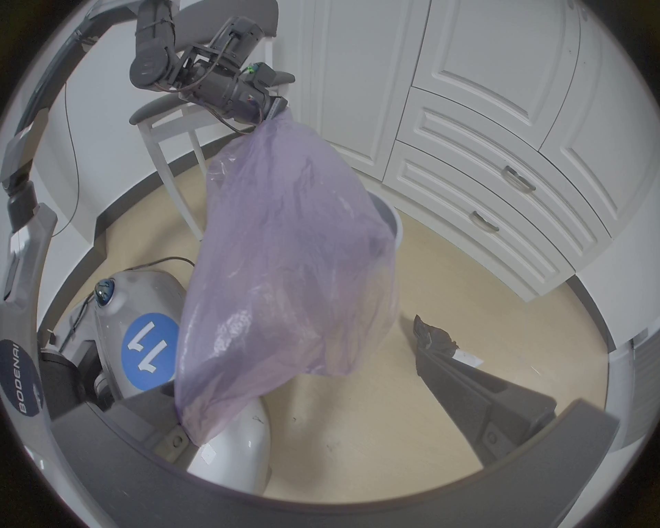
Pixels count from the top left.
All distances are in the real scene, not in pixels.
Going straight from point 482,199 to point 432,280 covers 311 millimetres.
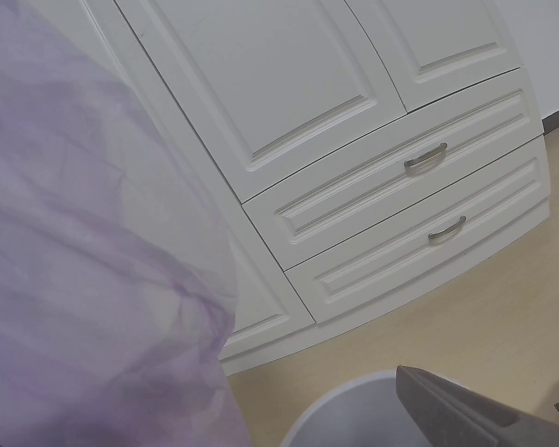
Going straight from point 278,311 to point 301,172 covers 346 millimetres.
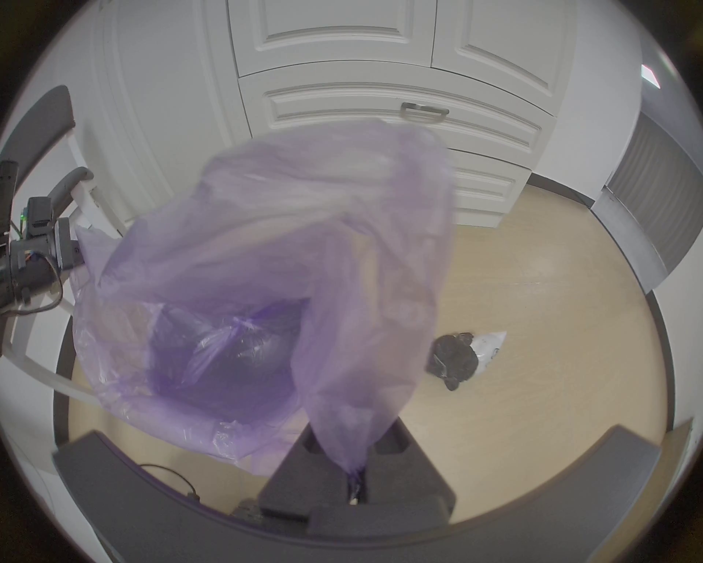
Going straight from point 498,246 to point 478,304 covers 286 millimetres.
